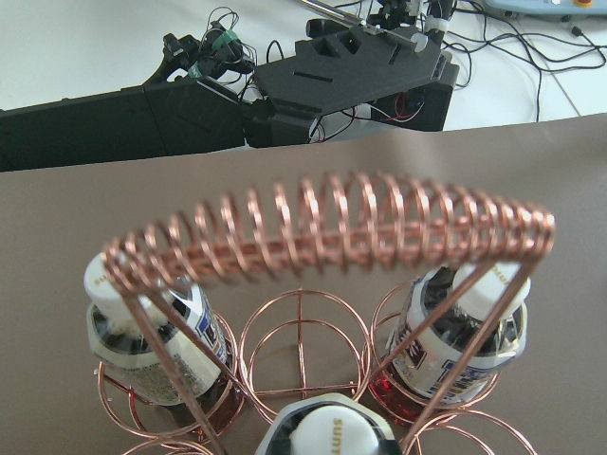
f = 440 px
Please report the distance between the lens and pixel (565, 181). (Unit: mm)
625 millimeters.

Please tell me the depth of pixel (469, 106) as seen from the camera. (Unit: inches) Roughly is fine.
34 inches.

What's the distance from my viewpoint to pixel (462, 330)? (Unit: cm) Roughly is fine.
27 centimeters.

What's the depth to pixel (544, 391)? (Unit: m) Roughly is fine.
0.46 meters.

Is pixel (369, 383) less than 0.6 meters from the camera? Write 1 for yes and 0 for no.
1

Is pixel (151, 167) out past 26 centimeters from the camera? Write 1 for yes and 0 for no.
1

